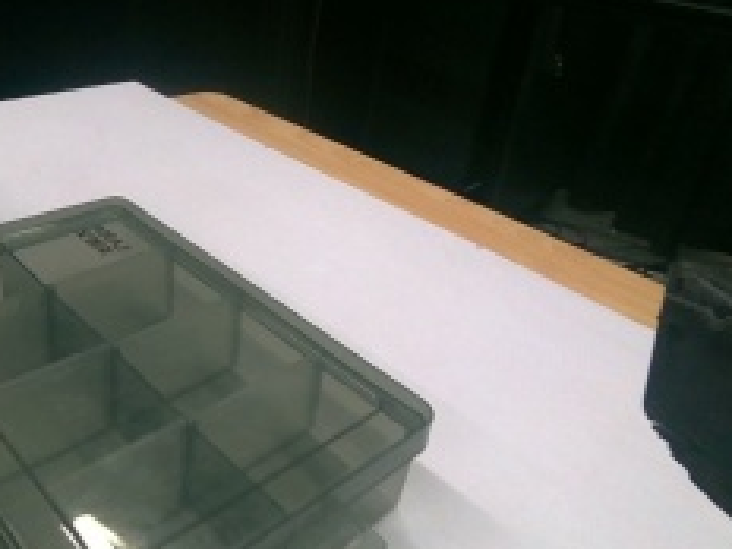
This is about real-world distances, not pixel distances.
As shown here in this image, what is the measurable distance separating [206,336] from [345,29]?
1412 millimetres

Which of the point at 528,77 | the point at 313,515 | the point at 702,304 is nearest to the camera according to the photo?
the point at 702,304

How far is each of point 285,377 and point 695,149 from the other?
189.7 centimetres

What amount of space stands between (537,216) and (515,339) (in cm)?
175.0

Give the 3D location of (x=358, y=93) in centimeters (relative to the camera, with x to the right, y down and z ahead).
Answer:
(-2.3, -42.9, 162.2)

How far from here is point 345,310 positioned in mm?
365

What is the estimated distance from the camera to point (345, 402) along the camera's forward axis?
0.804 ft

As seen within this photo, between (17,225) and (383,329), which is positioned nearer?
(17,225)

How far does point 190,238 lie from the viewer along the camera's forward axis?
406 mm

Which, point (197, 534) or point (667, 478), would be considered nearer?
point (197, 534)

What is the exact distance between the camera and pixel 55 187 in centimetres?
43.3

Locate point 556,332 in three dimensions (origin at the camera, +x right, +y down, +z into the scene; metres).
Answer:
(0.097, 0.030, 0.382)

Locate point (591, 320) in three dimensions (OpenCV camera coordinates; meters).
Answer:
(0.120, 0.024, 0.398)

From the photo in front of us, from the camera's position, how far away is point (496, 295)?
0.405 m

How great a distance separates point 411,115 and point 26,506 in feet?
5.011

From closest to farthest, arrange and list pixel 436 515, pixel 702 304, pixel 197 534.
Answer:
1. pixel 702 304
2. pixel 197 534
3. pixel 436 515

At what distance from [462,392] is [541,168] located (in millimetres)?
1630

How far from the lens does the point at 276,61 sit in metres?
1.353

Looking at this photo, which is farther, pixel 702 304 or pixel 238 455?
pixel 238 455

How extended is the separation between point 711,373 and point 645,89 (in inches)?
78.40

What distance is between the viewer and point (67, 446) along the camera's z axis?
24.5 centimetres

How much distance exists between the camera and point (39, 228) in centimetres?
30.2

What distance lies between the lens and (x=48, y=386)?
0.229m
